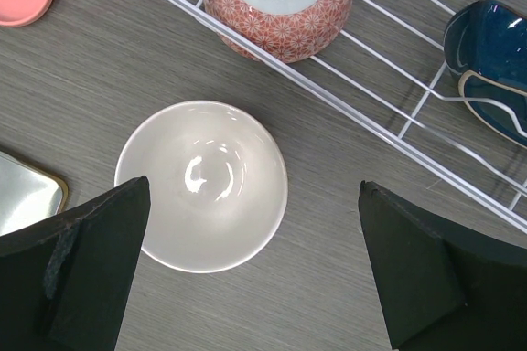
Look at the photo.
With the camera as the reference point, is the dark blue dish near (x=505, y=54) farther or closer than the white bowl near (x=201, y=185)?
closer
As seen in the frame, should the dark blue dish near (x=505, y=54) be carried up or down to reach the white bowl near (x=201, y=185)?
down
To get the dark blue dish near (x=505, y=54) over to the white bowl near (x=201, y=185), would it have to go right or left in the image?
left
